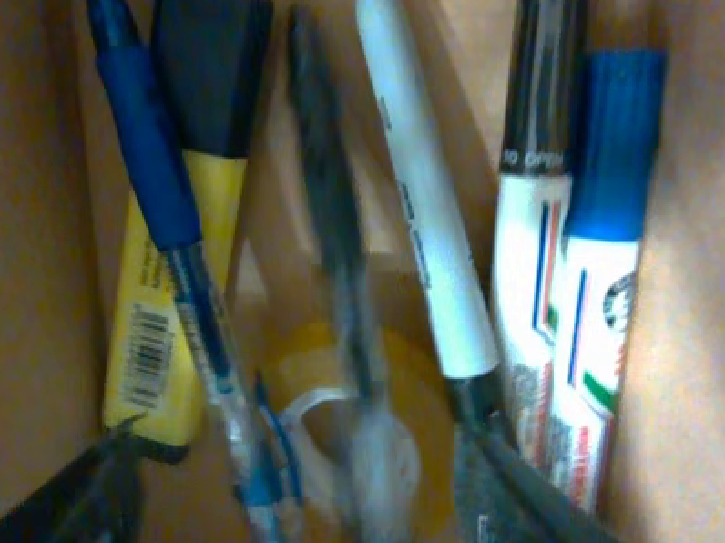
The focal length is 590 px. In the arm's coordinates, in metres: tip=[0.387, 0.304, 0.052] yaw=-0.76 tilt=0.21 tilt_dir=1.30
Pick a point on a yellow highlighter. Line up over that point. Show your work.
Yellow highlighter: at (212, 20)
Spot straight below the gripper: (322, 341)
Gap right in the picture: about -0.024 m
Gap up in the picture: about 0.072 m
Picture right, in the arm's axes = (cos(yaw), sin(yaw)) = (cos(-0.76), sin(-0.76)) = (0.725, -0.689)
Picture up, in the arm's axes = (-sin(yaw), cos(yaw)) = (0.689, 0.725)
Move = gap right * picture right + gap up * picture up = -0.024 * (0.725, -0.689) + 0.072 * (0.689, 0.725) = (0.032, 0.069) m
Target = tip + move = (0.387, 0.304) + (0.032, 0.069) = (0.419, 0.373) m
Length of the move = sqrt(0.032^2 + 0.069^2) = 0.076 m
Lined up before the move (within 0.02 m)? 0.076 >= 0.02, so no
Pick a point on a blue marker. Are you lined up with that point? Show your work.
Blue marker: at (148, 135)
Spot straight below the gripper: (322, 341)
Gap right in the picture: about -0.036 m
Gap up in the picture: about 0.048 m
Picture right, in the arm's axes = (cos(yaw), sin(yaw)) = (cos(-0.76), sin(-0.76)) = (0.725, -0.689)
Picture up, in the arm's axes = (-sin(yaw), cos(yaw)) = (0.689, 0.725)
Move = gap right * picture right + gap up * picture up = -0.036 * (0.725, -0.689) + 0.048 * (0.689, 0.725) = (0.007, 0.060) m
Target = tip + move = (0.387, 0.304) + (0.007, 0.060) = (0.394, 0.364) m
Length of the move = sqrt(0.007^2 + 0.060^2) = 0.060 m
Lined up (within 0.02 m)? 0.060 >= 0.02, so no
